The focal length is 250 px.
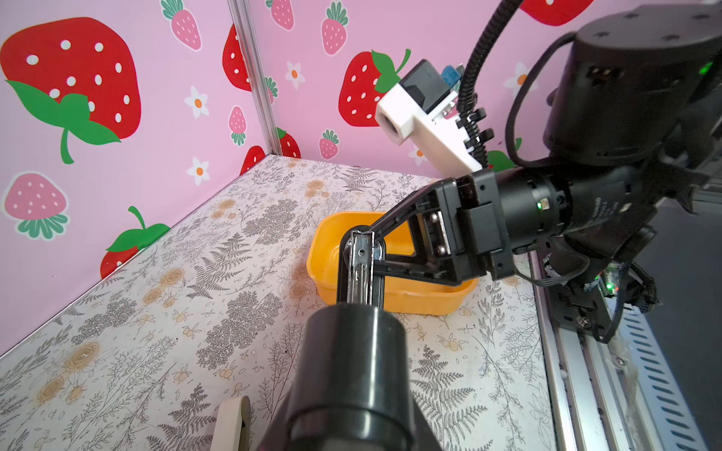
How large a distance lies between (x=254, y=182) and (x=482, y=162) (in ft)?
2.041

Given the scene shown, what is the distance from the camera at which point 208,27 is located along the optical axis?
23.23 inches

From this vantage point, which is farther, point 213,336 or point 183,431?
point 213,336

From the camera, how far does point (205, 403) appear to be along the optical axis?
1.017 ft

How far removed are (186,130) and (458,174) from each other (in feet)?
2.092

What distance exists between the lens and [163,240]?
53.4 cm

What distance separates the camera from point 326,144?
2.601ft

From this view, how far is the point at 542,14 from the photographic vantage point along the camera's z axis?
1.497ft

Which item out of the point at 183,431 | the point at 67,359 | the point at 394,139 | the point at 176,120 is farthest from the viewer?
the point at 176,120

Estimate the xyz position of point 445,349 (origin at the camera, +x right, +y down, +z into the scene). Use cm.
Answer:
(12.8, 14.3, 34.1)

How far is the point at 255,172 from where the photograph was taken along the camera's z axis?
0.731m

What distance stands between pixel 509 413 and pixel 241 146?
809 millimetres

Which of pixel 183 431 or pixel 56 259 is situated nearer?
pixel 183 431

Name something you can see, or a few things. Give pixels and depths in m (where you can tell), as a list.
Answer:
- small whitish stapler [234, 426]: 0.261 m
- yellow tray [324, 241]: 0.445 m
- metal staple channel [361, 269]

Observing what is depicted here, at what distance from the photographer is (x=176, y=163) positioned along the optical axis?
580 mm

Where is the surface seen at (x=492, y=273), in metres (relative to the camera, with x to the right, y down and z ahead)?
(0.090, 0.022, 0.160)

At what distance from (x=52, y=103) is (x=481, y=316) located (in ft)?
2.368

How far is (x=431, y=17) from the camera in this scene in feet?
1.686
